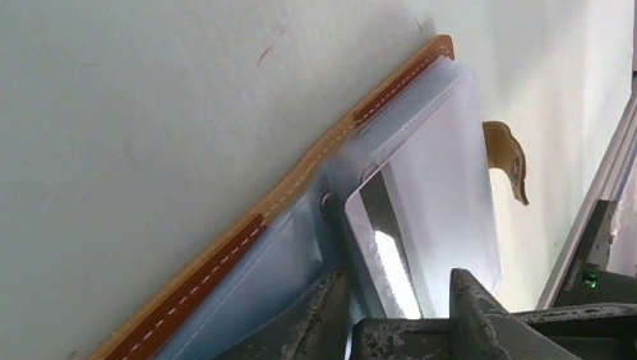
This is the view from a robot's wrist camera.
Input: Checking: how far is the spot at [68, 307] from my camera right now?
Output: ~9.5 cm
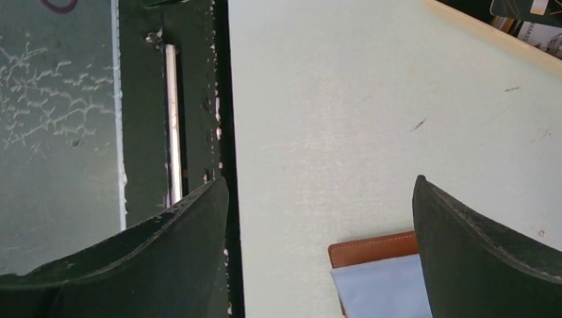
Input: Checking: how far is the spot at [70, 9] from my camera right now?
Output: ~47.4 cm
